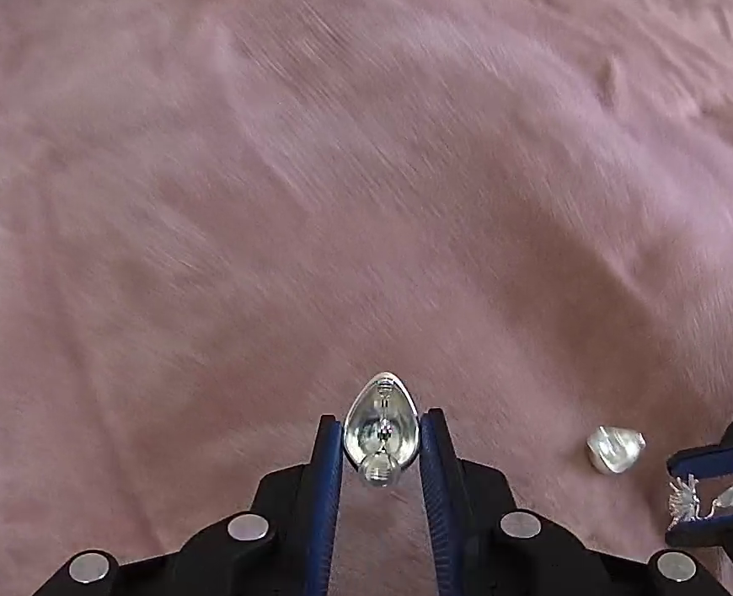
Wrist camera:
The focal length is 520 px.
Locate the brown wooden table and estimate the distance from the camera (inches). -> not found
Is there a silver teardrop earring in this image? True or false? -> true
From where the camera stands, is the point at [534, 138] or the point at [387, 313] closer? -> the point at [387, 313]
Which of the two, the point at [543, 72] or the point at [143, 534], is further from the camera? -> the point at [543, 72]
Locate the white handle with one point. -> not in frame
